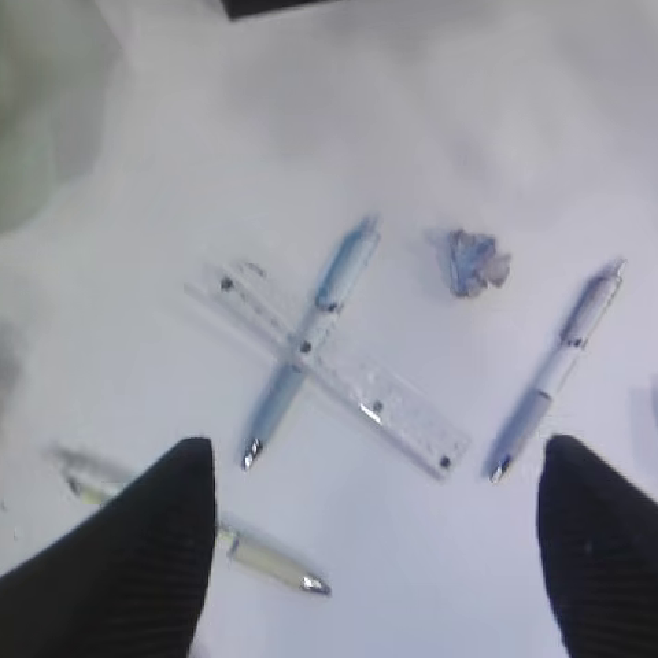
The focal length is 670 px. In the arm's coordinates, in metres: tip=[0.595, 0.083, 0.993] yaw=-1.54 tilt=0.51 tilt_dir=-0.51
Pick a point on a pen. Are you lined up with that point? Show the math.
Pen: at (601, 294)
Going straight down, the gripper lands at: (248, 396)
Offset right in the picture ≈ 0.196 m
Offset up in the picture ≈ 0.056 m
Picture right, in the arm's axes = (cos(yaw), sin(yaw)) = (cos(-1.54), sin(-1.54)) = (0.031, -1.000)
Picture up, in the arm's axes = (-sin(yaw), cos(yaw)) = (1.000, 0.031)
Move = offset right × picture right + offset up × picture up = 0.196 × (0.031, -1.000) + 0.056 × (1.000, 0.031) = (0.062, -0.194) m
Target = tip + move = (0.595, 0.083) + (0.062, -0.194) = (0.657, -0.111) m
Length of the move = √(0.062² + (-0.194)²) = 0.204 m
Lined up (within 0.02 m)? 0.204 ≥ 0.02, so no
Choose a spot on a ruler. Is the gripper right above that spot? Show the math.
Ruler: at (241, 291)
Going straight down, the gripper lands at: (248, 396)
Offset right in the picture ≈ -0.004 m
Offset up in the picture ≈ 0.052 m
Picture right, in the arm's axes = (cos(yaw), sin(yaw)) = (cos(-1.54), sin(-1.54)) = (0.031, -1.000)
Picture up, in the arm's axes = (-sin(yaw), cos(yaw)) = (1.000, 0.031)
Move = offset right × picture right + offset up × picture up = -0.004 × (0.031, -1.000) + 0.052 × (1.000, 0.031) = (0.052, 0.006) m
Target = tip + move = (0.595, 0.083) + (0.052, 0.006) = (0.647, 0.089) m
Length of the move = √(0.052² + 0.006²) = 0.052 m
Lined up (within 0.02 m)? 0.052 ≥ 0.02, so no
